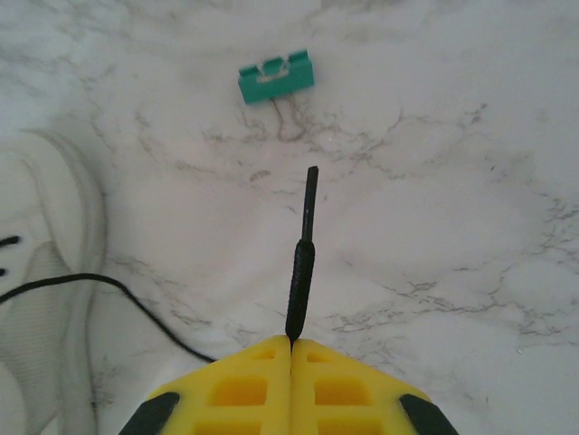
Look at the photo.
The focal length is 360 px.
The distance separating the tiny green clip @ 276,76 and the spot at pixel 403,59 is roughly 3.6 inches.
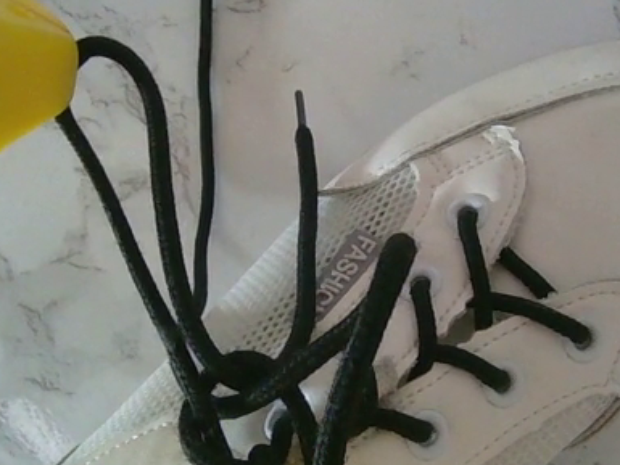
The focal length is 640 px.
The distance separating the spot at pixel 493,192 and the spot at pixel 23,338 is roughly 6.1 inches.
